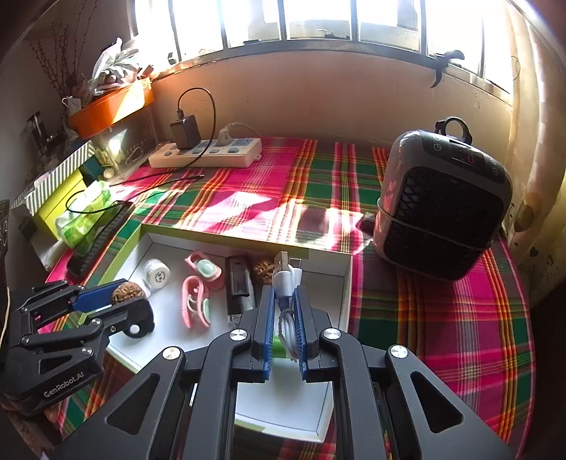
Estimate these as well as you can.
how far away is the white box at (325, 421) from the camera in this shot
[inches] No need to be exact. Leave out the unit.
4

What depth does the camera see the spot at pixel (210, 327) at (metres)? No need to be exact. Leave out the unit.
0.17

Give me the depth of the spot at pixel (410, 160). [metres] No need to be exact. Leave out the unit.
0.13

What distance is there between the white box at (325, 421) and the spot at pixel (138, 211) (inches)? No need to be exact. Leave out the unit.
15

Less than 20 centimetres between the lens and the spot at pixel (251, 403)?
Yes

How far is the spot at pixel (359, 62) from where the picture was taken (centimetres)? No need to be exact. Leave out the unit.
29

